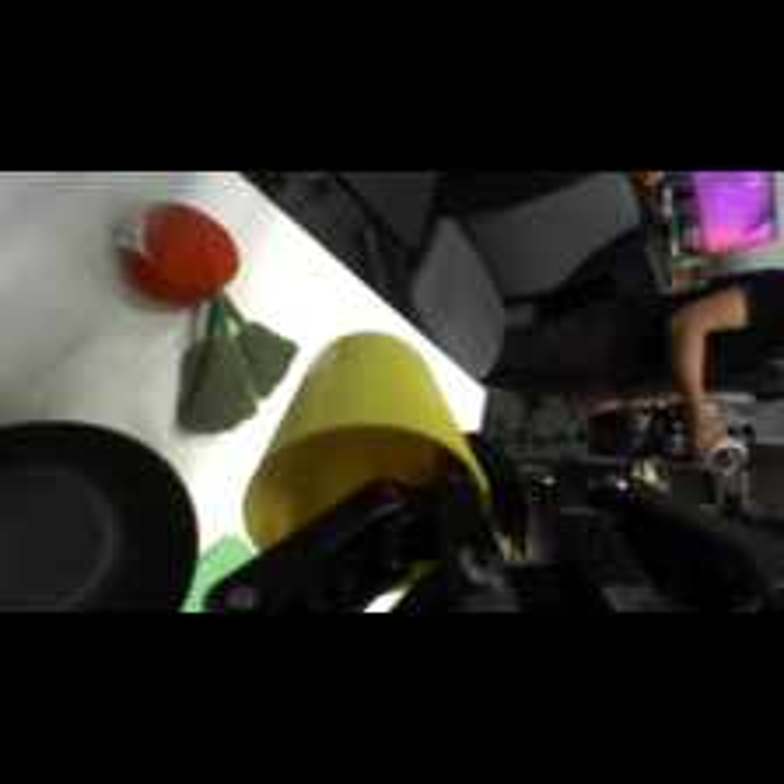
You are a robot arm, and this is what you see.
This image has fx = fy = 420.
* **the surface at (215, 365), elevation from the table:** 4 centimeters
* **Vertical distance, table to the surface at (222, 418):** 3 centimeters
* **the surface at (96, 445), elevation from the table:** 5 centimeters
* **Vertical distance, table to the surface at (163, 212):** 6 centimeters
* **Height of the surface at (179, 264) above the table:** 6 centimeters
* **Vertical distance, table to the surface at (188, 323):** 0 centimeters
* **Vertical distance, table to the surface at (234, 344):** 4 centimeters
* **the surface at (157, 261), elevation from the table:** 6 centimeters
